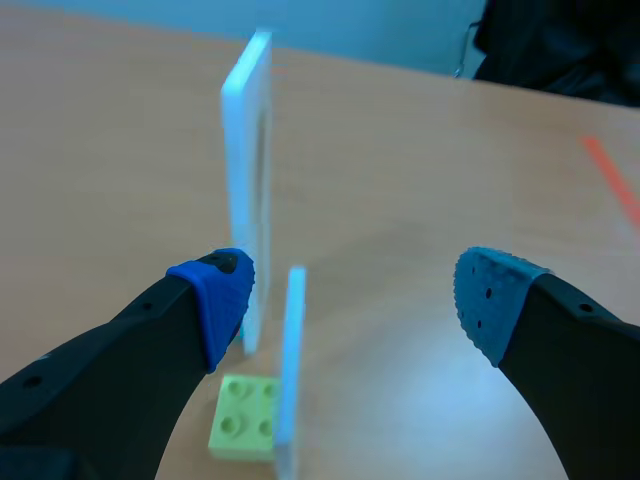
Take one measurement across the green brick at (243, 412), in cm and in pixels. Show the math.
True size ≈ 3.6 cm
Opposite edges: (240, 460), (247, 375)
Size in the image = √((247 - 240)² + (460 - 375)²) = 85 px
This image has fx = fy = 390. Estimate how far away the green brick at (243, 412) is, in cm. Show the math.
Depth = focal length × true size / size in the image = 390 × 3.6 / 85 = 16.5 cm
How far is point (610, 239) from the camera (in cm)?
30.2
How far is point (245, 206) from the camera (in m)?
0.129
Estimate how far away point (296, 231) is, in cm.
26.9
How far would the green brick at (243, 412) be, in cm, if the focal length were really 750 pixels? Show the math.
Depth = focal length × true size / size in the image = 750 × 3.6 / 85 = 31.8 cm
